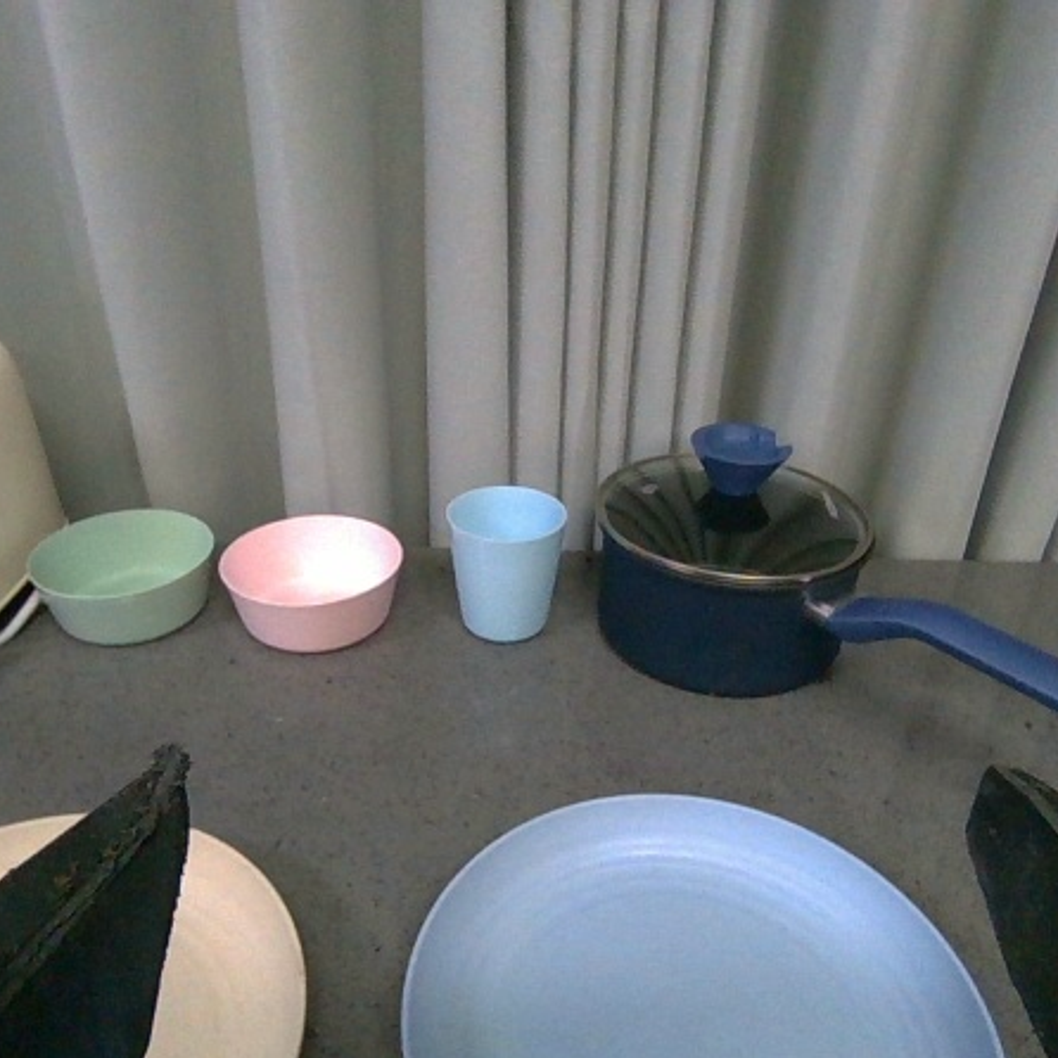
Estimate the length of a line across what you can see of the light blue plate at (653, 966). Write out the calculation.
Real span ≈ 22.2 cm
Opposite edges: (409, 966), (961, 966)
Span in pixels = 961 - 409 = 552 px
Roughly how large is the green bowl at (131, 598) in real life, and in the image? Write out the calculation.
Real span ≈ 11.0 cm
Opposite edges: (35, 585), (207, 570)
Span in pixels = √((207 - 35)² + (585 - 570)²) = 173 px
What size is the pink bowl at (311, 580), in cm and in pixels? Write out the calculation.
Real span ≈ 11.0 cm
Opposite edges: (226, 583), (394, 583)
Span in pixels = 394 - 226 = 168 px
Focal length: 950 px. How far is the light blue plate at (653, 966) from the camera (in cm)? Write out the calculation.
Depth = focal length × real span / span in pixels = 950 × 22.2 / 552 = 38.2 cm
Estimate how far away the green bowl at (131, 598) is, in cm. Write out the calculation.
Depth = focal length × real span / span in pixels = 950 × 11.0 / 173 = 60.4 cm
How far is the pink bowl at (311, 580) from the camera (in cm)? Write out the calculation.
Depth = focal length × real span / span in pixels = 950 × 11.0 / 168 = 62.2 cm
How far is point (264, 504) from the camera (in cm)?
74.4
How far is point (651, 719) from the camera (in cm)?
55.2
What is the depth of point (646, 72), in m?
0.547
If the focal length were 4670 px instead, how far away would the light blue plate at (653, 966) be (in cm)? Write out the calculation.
Depth = focal length × real span / span in pixels = 4670 × 22.2 / 552 = 187.8 cm
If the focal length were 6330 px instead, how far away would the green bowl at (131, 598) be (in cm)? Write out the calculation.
Depth = focal length × real span / span in pixels = 6330 × 11.0 / 173 = 402.5 cm
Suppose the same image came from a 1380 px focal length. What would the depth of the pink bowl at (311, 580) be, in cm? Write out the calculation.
Depth = focal length × real span / span in pixels = 1380 × 11.0 / 168 = 90.4 cm
